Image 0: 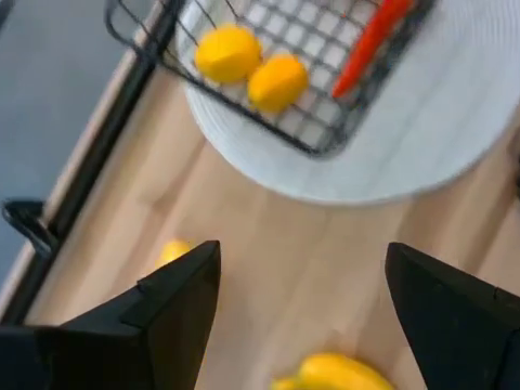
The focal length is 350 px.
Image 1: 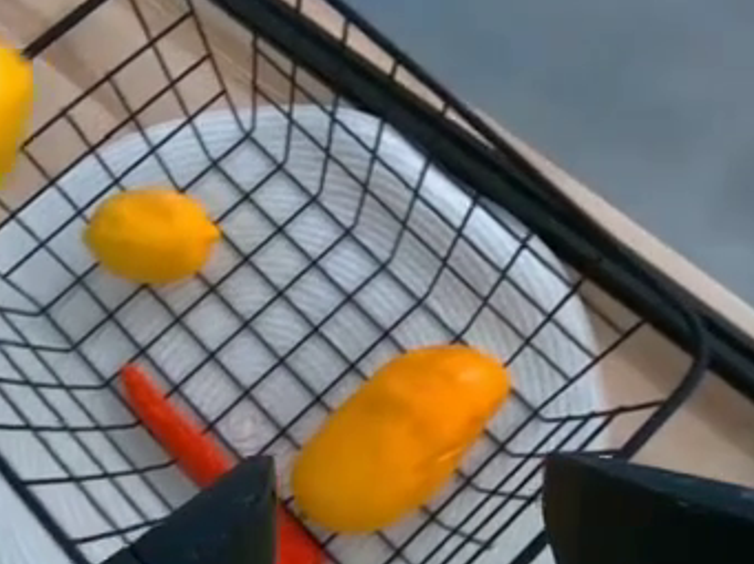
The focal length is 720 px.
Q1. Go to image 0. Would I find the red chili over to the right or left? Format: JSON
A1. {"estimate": "right"}

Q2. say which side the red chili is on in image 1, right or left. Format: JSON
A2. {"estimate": "left"}

